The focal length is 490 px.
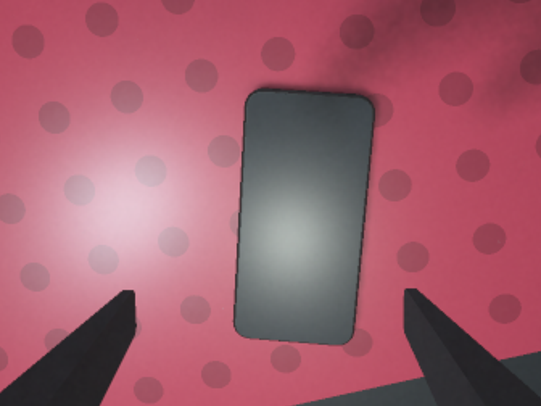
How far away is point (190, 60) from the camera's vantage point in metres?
0.265

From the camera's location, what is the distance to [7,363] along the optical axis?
32.6cm

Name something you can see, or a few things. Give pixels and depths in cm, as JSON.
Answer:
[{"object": "phone", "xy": [301, 215], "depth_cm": 27.9}]

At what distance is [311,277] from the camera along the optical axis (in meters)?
0.290

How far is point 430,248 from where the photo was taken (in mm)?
290

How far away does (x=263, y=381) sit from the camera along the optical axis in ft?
1.051

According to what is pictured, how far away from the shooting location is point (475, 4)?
249 mm

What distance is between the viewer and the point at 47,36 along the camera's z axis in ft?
0.868

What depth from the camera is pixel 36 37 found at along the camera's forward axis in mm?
265
